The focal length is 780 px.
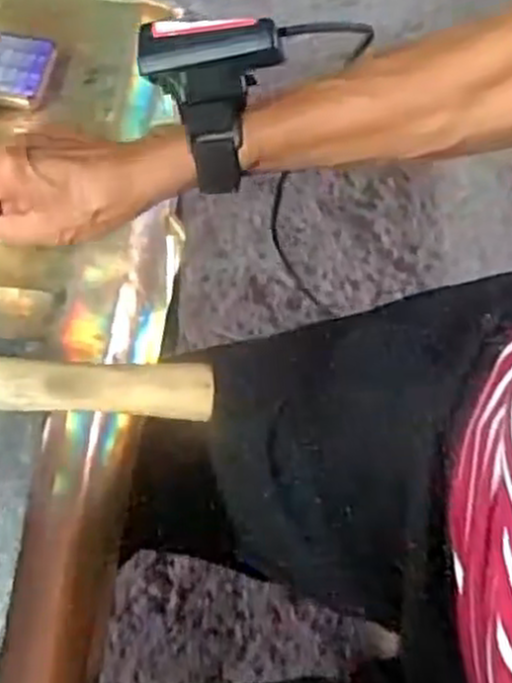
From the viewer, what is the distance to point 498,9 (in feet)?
4.729

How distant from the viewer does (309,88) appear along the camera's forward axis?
37.3 cm

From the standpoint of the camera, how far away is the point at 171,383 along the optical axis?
1.104 feet

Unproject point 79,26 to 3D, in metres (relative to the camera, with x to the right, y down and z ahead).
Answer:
(-0.123, -0.223, 0.511)

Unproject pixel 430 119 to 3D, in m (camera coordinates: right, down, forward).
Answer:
(0.081, -0.106, 0.371)

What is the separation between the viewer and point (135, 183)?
38.1 centimetres

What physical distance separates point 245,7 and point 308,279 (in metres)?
0.547

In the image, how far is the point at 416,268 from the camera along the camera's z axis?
1106 mm

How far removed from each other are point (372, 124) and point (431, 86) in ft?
0.102

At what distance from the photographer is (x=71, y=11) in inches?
20.29

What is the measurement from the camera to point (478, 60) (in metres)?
0.352

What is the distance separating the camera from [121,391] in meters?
0.332

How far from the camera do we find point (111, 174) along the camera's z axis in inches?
14.90

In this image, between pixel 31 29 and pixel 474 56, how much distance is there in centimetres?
30.8

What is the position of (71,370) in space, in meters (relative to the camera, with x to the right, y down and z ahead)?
(-0.079, 0.011, 0.330)
